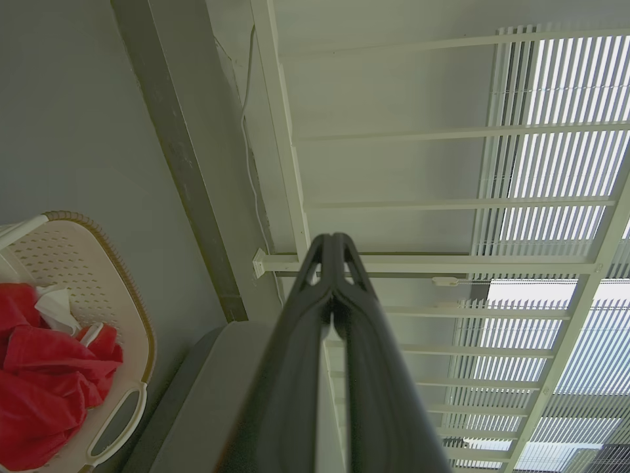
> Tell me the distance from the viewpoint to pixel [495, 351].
approx. 1096 millimeters
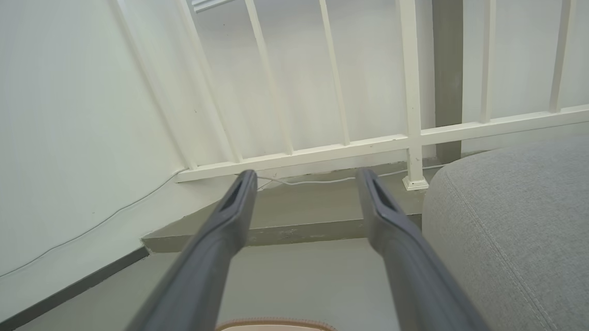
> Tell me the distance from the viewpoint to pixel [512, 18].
approx. 680 millimeters
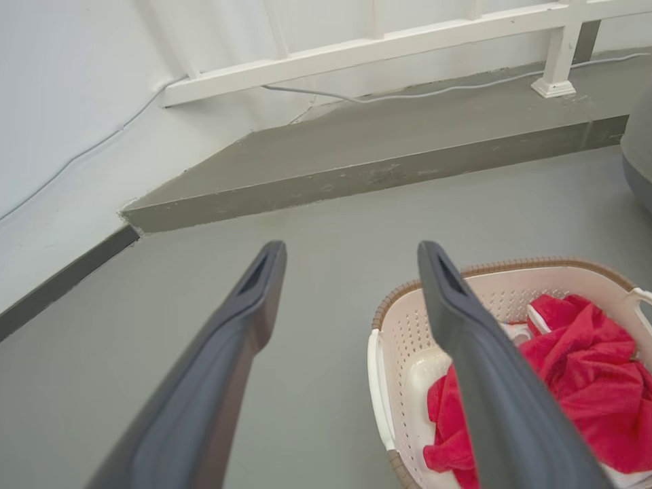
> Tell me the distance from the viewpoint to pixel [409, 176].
approx. 687 millimeters
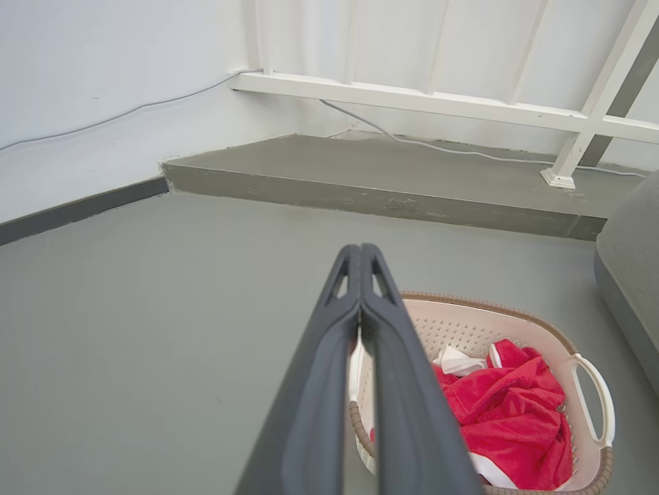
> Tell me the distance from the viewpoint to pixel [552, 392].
approx. 396 millimeters
